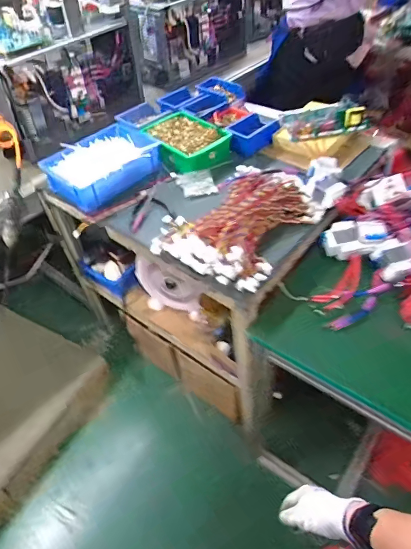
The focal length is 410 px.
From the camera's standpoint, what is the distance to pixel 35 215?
1.282 meters

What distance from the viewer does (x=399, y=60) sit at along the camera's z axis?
78.89 inches

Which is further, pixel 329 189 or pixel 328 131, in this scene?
pixel 328 131

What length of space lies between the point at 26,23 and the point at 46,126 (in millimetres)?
307

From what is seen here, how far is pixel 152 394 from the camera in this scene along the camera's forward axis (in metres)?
1.590

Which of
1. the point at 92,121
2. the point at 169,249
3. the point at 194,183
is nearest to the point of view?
the point at 169,249

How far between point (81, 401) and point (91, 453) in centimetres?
19.2

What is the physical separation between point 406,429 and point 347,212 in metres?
0.523

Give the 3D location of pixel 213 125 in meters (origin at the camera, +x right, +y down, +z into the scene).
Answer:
(0.024, -0.465, 1.277)

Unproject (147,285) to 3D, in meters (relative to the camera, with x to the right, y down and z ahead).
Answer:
(-0.187, 0.035, 1.322)

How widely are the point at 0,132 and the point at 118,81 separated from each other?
0.554m

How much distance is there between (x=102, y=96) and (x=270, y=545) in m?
1.652

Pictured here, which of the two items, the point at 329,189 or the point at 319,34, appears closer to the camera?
the point at 329,189

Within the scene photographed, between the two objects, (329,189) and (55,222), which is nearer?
(329,189)

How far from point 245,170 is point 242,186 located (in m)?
0.089

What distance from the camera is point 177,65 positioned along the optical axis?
1759 millimetres

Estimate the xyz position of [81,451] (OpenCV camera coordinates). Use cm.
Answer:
(-43.9, 62.6, 144.6)

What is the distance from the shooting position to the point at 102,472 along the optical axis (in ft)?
4.707

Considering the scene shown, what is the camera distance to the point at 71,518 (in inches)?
52.03

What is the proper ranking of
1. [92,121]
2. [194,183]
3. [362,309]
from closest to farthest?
[362,309] < [194,183] < [92,121]

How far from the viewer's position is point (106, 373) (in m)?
1.591

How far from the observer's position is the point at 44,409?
1.592 meters

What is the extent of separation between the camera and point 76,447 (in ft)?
4.784
